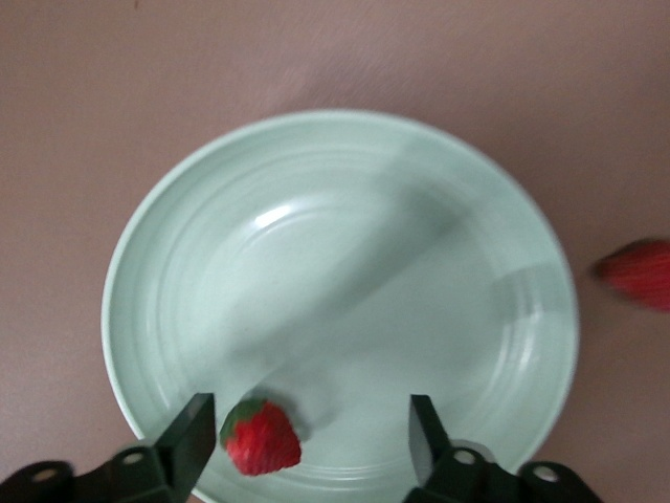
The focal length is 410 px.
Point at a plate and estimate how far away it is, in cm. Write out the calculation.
Position in the image: (333, 262)
Endpoints: (103, 306), (575, 306)
Span in pixels = 575 − 103 = 472 px
True span ≈ 19.0 cm
Depth = focal length × true span ÷ span in pixels = 410 × 19.0 ÷ 472 = 16.5 cm
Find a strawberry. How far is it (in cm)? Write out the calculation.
Position in the image: (259, 439)
Endpoints: (240, 401), (274, 471)
Span in pixels = √((274 − 240)² + (471 − 401)²) = 78 px
True span ≈ 3.5 cm
Depth = focal length × true span ÷ span in pixels = 410 × 3.5 ÷ 78 = 18.4 cm
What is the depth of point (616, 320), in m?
0.185
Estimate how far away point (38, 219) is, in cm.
18.2
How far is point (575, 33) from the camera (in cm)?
15.5
